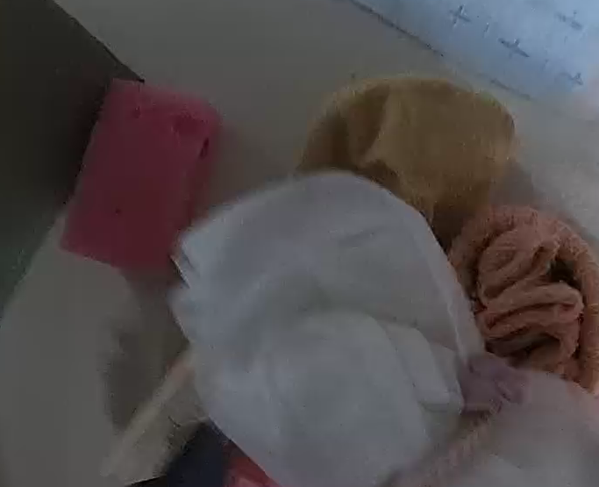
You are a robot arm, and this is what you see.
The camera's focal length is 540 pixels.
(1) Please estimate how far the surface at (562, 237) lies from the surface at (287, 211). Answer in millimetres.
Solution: 77 millimetres
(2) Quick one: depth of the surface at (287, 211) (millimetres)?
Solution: 106 millimetres
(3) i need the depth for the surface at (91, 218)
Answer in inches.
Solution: 7.9 inches
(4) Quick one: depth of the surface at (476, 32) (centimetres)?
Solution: 19.2 centimetres
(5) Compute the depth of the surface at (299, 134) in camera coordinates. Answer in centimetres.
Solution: 21.0 centimetres
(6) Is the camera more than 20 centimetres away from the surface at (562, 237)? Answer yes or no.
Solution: no
